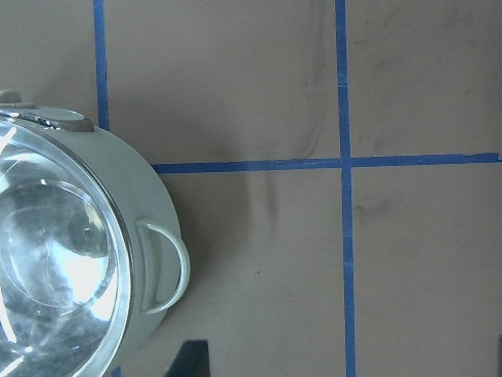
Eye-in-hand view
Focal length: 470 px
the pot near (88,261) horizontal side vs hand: left
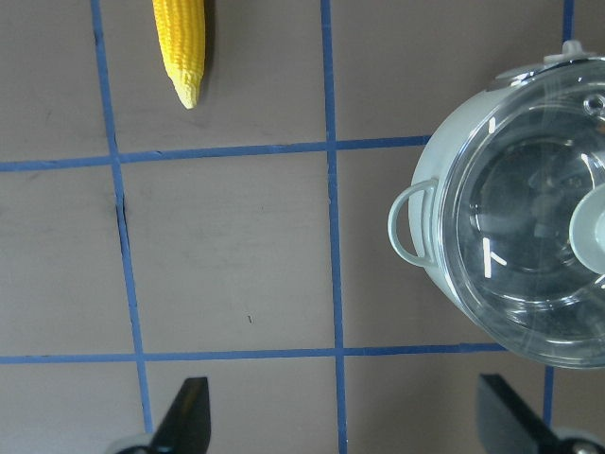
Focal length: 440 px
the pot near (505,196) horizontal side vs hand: right
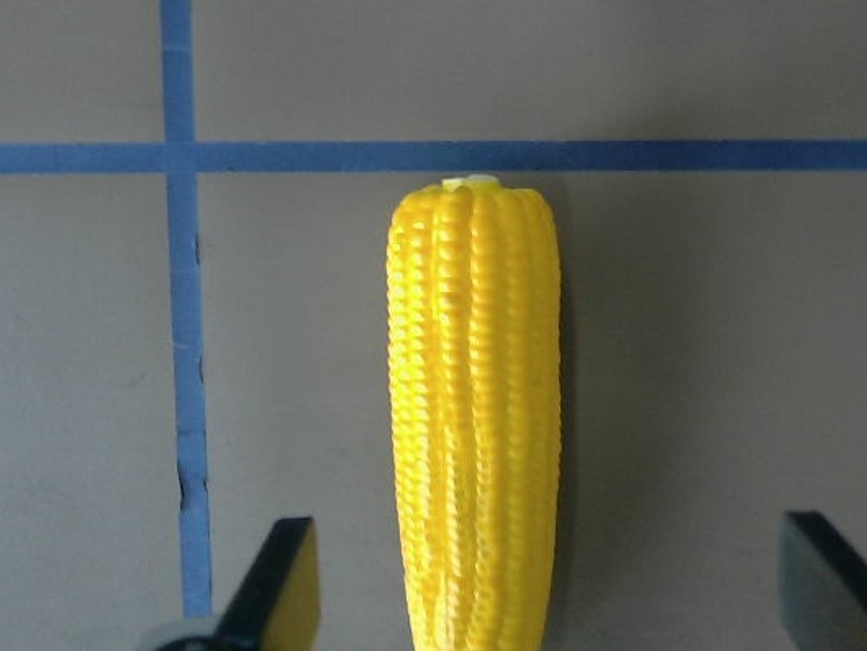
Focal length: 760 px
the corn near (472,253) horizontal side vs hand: left
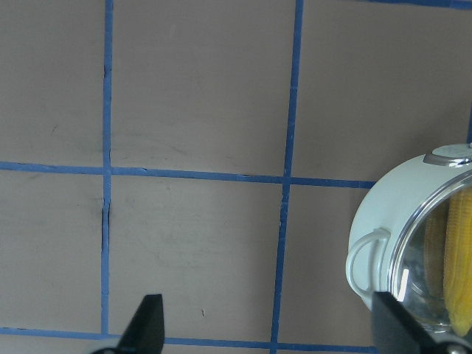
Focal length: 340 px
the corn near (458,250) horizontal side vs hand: right
